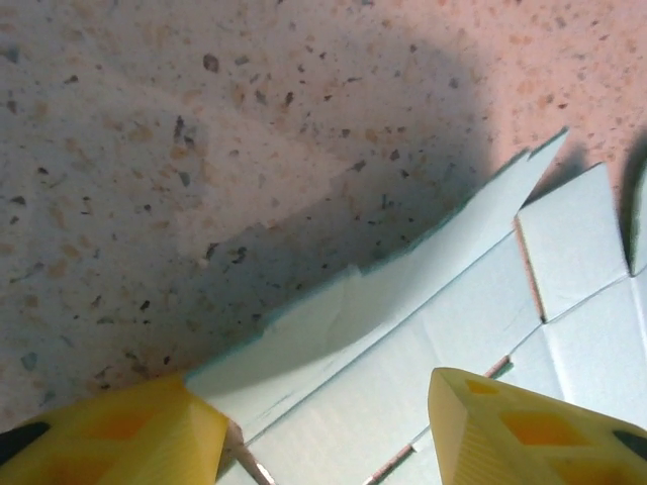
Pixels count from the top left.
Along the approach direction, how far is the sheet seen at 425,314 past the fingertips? 2.5 centimetres.
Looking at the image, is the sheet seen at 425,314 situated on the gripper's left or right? Right.
